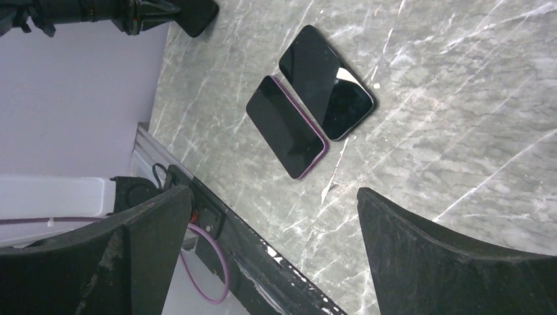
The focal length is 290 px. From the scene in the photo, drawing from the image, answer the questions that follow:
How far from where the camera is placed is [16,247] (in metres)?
0.615

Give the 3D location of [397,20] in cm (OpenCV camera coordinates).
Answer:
(11.9, -14.3, 29.8)

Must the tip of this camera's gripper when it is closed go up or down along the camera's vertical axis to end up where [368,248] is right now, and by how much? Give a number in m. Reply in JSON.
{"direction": "down", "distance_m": 0.023}

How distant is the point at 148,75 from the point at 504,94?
68.5 cm

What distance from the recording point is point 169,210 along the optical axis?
12.2cm

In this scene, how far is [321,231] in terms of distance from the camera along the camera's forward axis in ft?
1.173

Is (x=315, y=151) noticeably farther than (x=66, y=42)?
No

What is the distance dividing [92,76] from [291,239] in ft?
1.788

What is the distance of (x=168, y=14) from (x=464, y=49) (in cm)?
46.3

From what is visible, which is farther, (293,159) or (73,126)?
(73,126)

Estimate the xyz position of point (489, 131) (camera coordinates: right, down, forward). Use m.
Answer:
(0.179, -0.021, 0.245)

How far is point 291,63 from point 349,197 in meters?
0.190

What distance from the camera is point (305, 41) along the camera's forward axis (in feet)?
1.194

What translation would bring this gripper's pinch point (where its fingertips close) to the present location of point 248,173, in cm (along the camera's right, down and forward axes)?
(-4.9, 0.9, 29.9)

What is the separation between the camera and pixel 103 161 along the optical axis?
691mm

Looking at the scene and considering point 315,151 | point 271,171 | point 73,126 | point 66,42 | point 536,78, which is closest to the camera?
point 536,78

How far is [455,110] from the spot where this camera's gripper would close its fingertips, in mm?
209

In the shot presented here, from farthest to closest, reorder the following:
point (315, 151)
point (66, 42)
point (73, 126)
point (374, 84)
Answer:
1. point (73, 126)
2. point (66, 42)
3. point (315, 151)
4. point (374, 84)

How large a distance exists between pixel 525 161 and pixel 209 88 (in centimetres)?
45.7

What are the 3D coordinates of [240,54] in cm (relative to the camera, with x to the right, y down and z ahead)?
(-7.1, -16.6, 46.2)

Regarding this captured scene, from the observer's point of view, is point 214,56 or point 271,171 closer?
point 271,171

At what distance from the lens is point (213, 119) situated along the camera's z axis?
50.9 centimetres

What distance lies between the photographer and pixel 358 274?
1.065 feet

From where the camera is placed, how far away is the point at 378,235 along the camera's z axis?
0.114 m

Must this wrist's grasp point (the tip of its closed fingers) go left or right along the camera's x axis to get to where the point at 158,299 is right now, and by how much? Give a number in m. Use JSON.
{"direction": "left", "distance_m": 0.044}

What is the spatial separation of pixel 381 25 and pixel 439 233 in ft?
0.936

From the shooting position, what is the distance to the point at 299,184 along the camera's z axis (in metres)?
0.381
